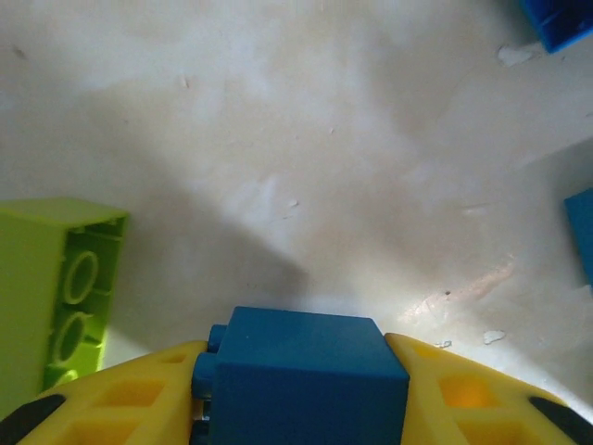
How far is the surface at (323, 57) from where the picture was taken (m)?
Around 0.099 meters.

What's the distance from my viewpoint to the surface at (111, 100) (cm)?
Around 9.9 centimeters.

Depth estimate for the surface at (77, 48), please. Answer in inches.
Around 3.8 inches.

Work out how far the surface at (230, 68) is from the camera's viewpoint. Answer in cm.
Around 9.9 centimeters.

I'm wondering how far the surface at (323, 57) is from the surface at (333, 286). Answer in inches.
Around 2.5 inches.

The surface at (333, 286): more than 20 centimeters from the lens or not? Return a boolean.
False

